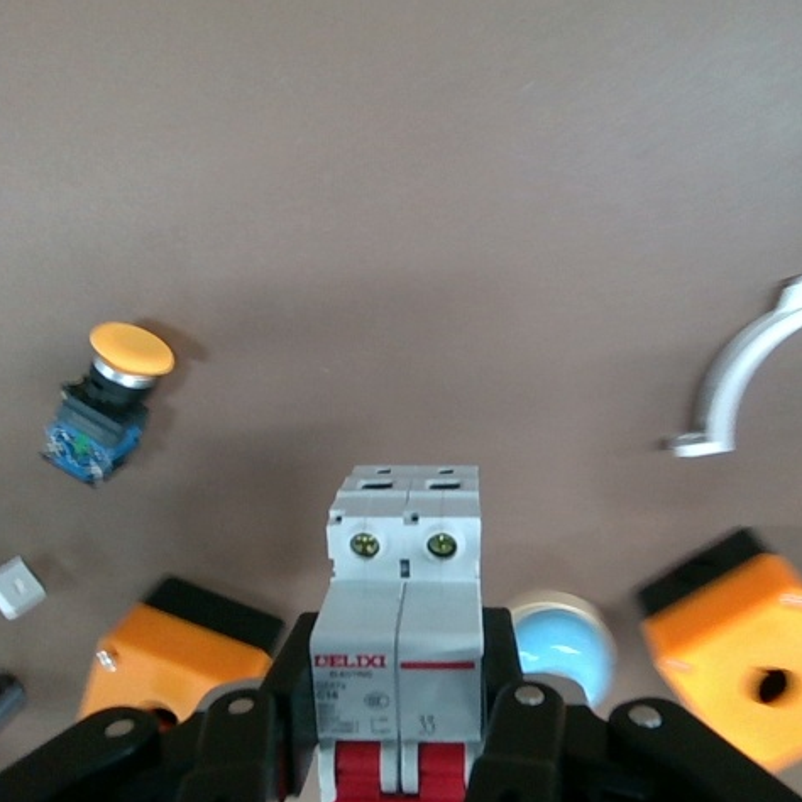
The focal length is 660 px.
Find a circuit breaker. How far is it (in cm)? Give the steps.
Location: (403, 626)
Edge pixels: (313, 630), (483, 630)
Size in pixels = 483 - 313 = 170 px
Actual size ≈ 3.5 cm
Depth = focal length × actual size / size in pixels = 660 × 3.5 / 170 = 13.6 cm
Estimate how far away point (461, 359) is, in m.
0.330
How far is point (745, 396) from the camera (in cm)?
32.5
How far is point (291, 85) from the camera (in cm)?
30.2
